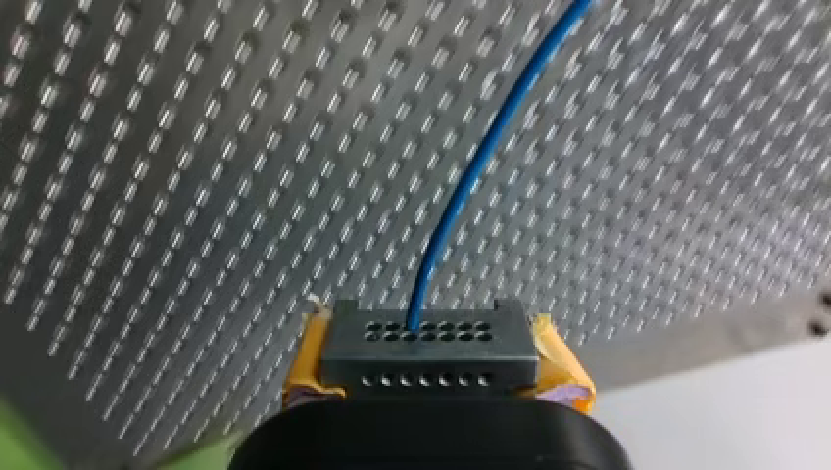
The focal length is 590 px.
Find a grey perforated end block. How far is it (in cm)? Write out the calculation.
Position in the image: (469, 355)
Edges: (324, 347), (534, 347)
Span in the image = 534 - 324 = 210 px
Real span: about 4.0 cm
Distance from the camera = focal length * real span / span in the image = 590 * 4.0 / 210 = 11.2 cm
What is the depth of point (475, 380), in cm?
11.2
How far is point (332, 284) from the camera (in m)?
0.330
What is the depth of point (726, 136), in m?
0.312
